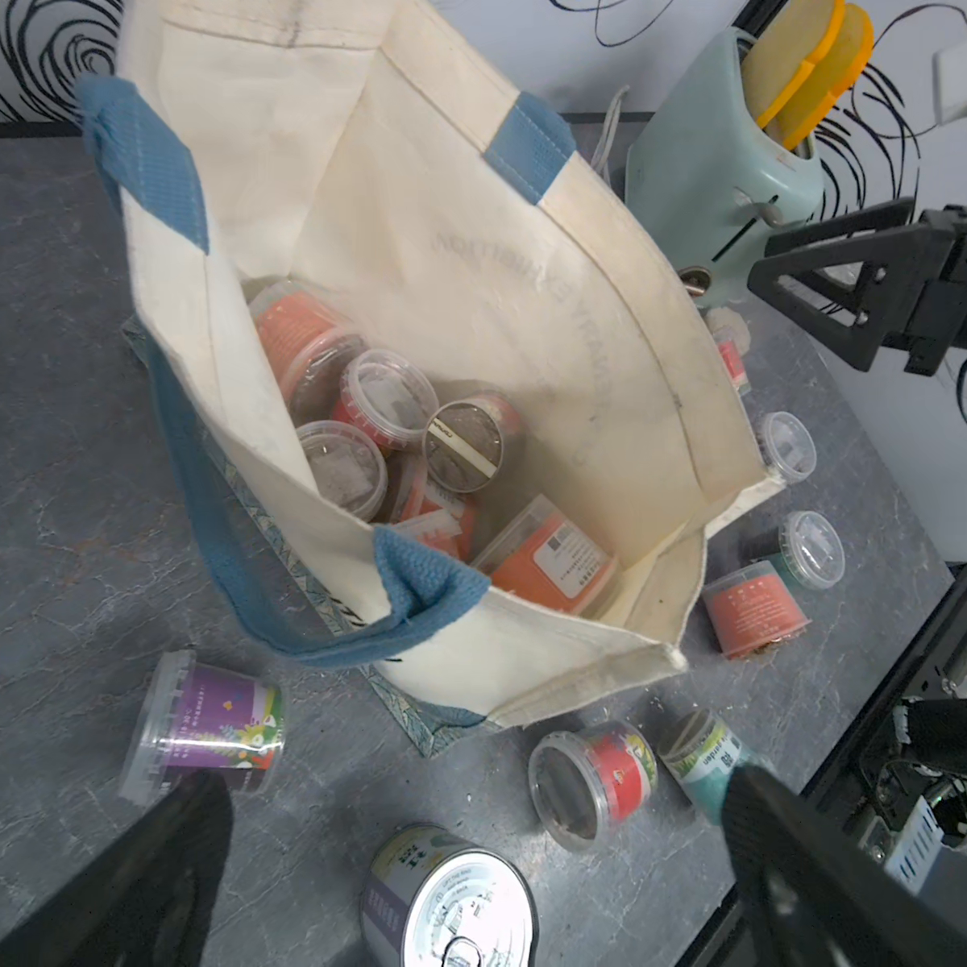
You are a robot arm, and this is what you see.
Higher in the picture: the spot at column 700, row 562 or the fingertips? The spot at column 700, row 562
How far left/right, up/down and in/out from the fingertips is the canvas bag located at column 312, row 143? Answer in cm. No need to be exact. Left 9 centimetres, up 11 centimetres, forward 29 centimetres
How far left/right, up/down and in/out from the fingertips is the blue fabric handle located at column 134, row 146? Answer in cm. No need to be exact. Left 10 centimetres, up 10 centimetres, forward 13 centimetres
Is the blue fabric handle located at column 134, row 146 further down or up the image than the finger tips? Up
